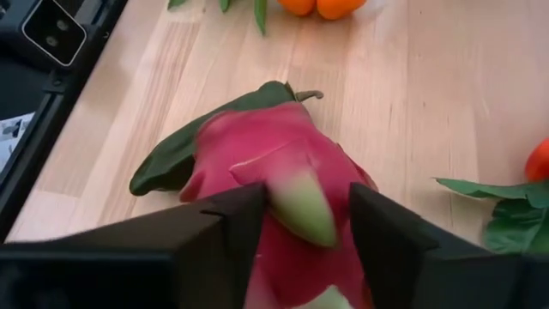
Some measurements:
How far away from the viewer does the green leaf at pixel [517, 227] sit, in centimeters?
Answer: Around 17.0 cm.
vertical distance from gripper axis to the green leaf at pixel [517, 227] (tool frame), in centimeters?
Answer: 4.5 cm down.
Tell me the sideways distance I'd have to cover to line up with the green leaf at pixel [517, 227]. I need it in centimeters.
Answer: 13.8 cm right.
